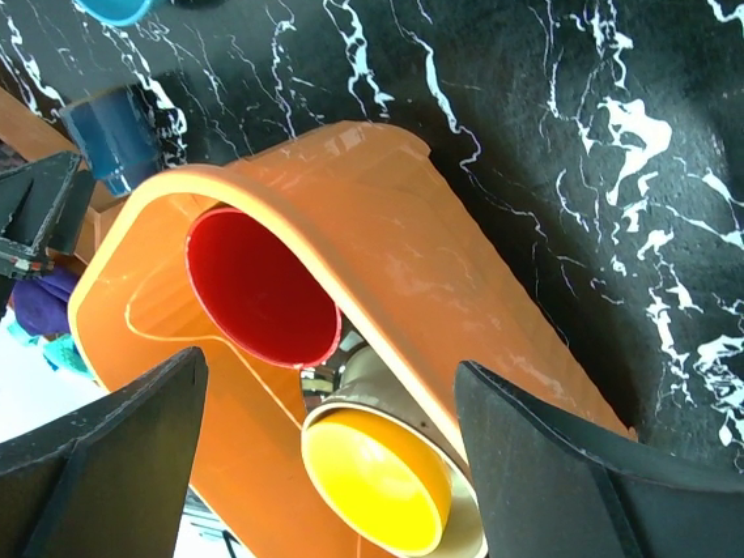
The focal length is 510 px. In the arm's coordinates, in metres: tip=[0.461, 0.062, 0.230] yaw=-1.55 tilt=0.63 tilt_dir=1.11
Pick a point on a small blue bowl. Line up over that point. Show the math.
Small blue bowl: pixel (114, 3)
Spot straight below the gripper: (528, 158)
Error right in the picture ≈ -0.299 m
Error up in the picture ≈ 0.075 m
Picture right, in the arm's axes = (cos(yaw), sin(yaw)) = (cos(-1.55), sin(-1.55)) = (0.021, -1.000)
Picture up, in the arm's axes = (-sin(yaw), cos(yaw)) = (1.000, 0.021)
Move = error right × picture right + error up × picture up = -0.299 × (0.021, -1.000) + 0.075 × (1.000, 0.021) = (0.069, 0.301) m
Goal = tip + move = (0.461, 0.062) + (0.069, 0.301) = (0.530, 0.363) m
Length of the move = √(0.069² + 0.301²) = 0.309 m
Lined up before moving (within 0.02 m)? 0.309 ≥ 0.02, so no
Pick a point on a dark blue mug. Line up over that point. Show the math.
Dark blue mug: pixel (109, 127)
Spot straight below the gripper: (528, 158)
Error right in the picture ≈ -0.325 m
Error up in the picture ≈ -0.015 m (as if seen from straight overhead; perspective puts the point's pixel above the landing spot)
Picture right, in the arm's axes = (cos(yaw), sin(yaw)) = (cos(-1.55), sin(-1.55)) = (0.021, -1.000)
Picture up, in the arm's axes = (-sin(yaw), cos(yaw)) = (1.000, 0.021)
Move = error right × picture right + error up × picture up = -0.325 × (0.021, -1.000) + (-0.015) × (1.000, 0.021) = (-0.022, 0.325) m
Goal = tip + move = (0.461, 0.062) + (-0.022, 0.325) = (0.439, 0.387) m
Length of the move = √((-0.022)² + 0.325²) = 0.326 m
Lined up before moving (within 0.02 m)? 0.326 ≥ 0.02, so no
